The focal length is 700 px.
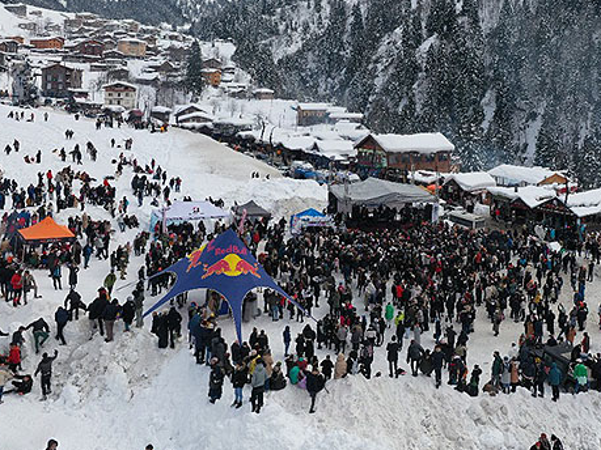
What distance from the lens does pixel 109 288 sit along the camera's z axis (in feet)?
74.2

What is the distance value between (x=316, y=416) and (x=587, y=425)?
6.86 metres

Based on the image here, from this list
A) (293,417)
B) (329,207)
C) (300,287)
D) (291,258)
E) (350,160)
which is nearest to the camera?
(293,417)

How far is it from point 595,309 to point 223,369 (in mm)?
15682

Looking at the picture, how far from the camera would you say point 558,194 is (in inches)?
1858

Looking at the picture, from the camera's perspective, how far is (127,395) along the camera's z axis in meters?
17.7

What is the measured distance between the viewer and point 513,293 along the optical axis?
23.0m

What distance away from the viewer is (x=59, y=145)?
173ft

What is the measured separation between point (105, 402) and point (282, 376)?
4498mm

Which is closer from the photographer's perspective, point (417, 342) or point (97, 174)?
point (417, 342)

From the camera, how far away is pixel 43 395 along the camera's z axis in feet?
59.6

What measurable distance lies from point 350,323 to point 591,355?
6.79 metres

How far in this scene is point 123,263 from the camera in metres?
26.6

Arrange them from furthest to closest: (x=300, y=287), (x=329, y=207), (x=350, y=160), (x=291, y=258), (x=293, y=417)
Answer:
(x=350, y=160), (x=329, y=207), (x=291, y=258), (x=300, y=287), (x=293, y=417)

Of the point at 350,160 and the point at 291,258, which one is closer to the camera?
the point at 291,258

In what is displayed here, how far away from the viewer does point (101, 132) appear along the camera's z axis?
2415 inches

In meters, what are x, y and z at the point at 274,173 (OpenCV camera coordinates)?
(-1.70, -3.82, 55.22)

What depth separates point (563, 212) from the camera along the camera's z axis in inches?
1769

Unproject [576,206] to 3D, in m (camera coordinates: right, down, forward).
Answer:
(18.58, -1.31, 44.80)

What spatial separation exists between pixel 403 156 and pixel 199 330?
54.7 meters

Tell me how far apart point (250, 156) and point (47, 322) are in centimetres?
4629

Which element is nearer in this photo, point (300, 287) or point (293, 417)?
point (293, 417)

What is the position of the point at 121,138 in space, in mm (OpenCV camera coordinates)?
(-13973, -6745, 60214)
